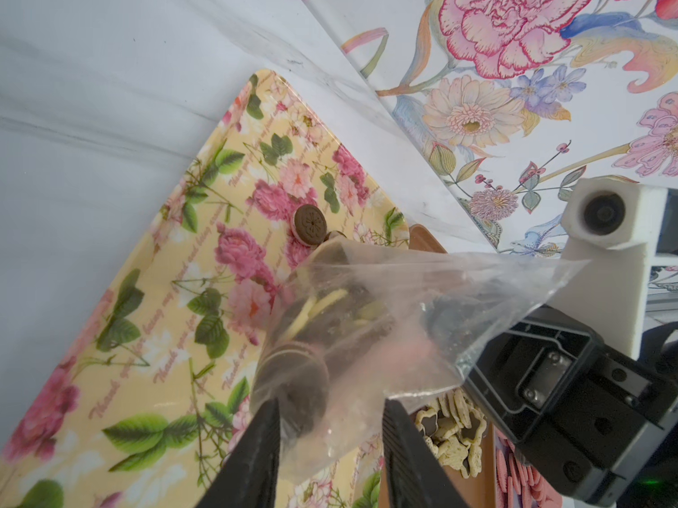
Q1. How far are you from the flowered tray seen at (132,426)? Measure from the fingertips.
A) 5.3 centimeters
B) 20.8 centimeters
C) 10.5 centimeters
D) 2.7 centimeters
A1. C

